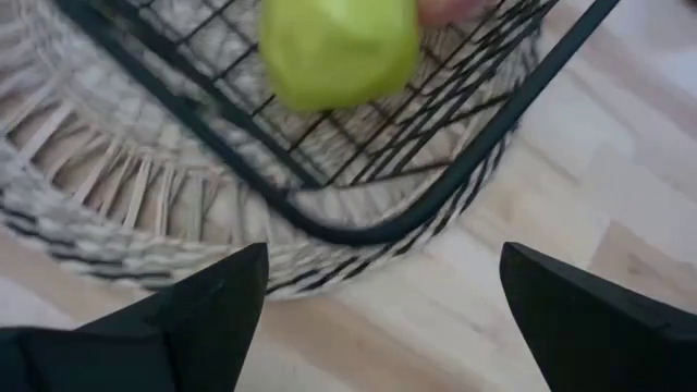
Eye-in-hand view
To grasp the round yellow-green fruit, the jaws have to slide left.
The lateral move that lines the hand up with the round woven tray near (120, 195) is 13.3 centimetres to the left.
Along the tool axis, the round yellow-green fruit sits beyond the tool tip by 7.2 centimetres.
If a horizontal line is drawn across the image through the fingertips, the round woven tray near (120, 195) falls above it.
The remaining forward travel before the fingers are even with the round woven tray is 7.9 centimetres.
